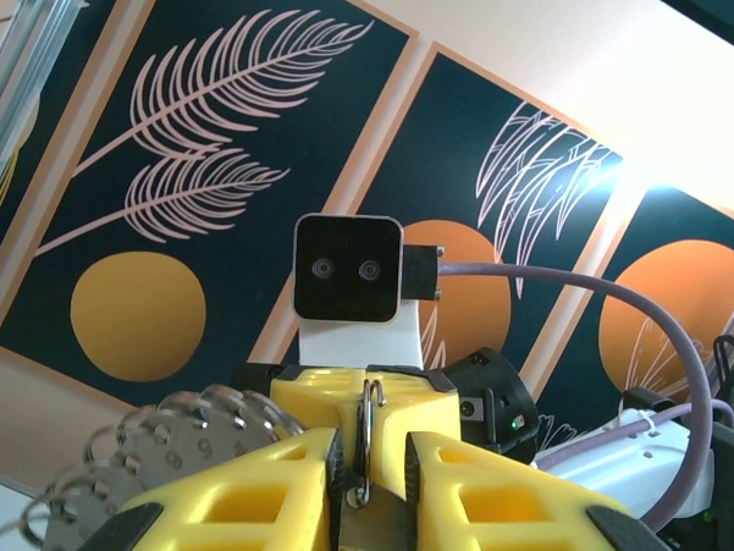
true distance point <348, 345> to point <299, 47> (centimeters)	54.5
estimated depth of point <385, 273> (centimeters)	19.2
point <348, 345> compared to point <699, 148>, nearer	point <348, 345>
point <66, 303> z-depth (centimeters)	63.3
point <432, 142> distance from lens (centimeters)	64.8
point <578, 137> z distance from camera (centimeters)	66.0
